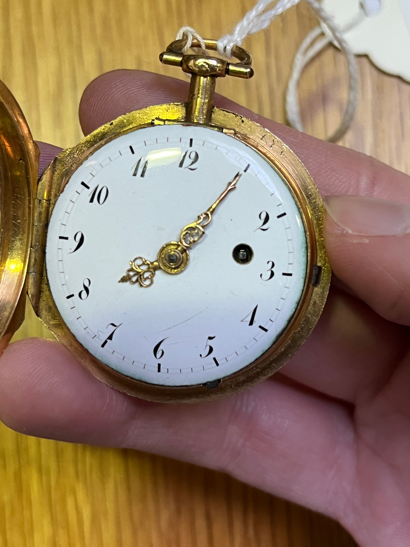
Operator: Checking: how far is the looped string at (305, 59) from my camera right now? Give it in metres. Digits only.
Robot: 0.143
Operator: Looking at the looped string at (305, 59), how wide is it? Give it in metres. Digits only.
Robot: 0.013
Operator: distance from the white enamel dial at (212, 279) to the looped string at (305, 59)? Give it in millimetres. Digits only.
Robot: 62
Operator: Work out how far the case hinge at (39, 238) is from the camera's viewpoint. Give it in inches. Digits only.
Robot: 4.2
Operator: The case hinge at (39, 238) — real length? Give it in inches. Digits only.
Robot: 0.9
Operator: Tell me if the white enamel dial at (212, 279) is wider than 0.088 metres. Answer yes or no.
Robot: No.
